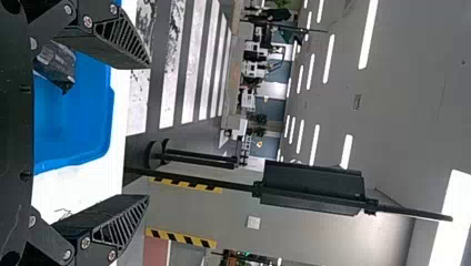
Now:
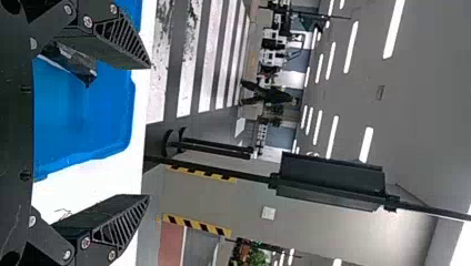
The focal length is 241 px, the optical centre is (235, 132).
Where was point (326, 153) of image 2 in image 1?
[309, 161]
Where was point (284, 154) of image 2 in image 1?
[268, 162]
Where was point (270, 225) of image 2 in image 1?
[255, 234]
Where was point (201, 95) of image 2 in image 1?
[184, 106]
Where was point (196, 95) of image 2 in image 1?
[178, 107]
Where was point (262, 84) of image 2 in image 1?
[245, 95]
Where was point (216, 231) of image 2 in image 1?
[200, 243]
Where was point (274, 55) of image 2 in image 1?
[256, 67]
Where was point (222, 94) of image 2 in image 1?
[205, 105]
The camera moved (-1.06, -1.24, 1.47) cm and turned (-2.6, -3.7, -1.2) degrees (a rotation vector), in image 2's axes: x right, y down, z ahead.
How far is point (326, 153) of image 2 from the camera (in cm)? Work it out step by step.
In image 1: (309, 161)
Lens distortion: small
With the camera's turn undone = (309, 161) rotated by (2.6, 3.7, 1.2) degrees = (325, 152)
Parallax in x = 325 − 326 = -1 px, too small to triangulate
Depth by eye ≈ 664.5 cm
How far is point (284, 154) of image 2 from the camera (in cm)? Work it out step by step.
In image 1: (268, 162)
Lens distortion: small
With the camera's turn undone = (268, 162) rotated by (2.6, 3.7, 1.2) degrees = (283, 152)
Parallax in y = 152 − 154 = -2 px, too small to triangulate
Depth by eye ≈ 175.4 cm
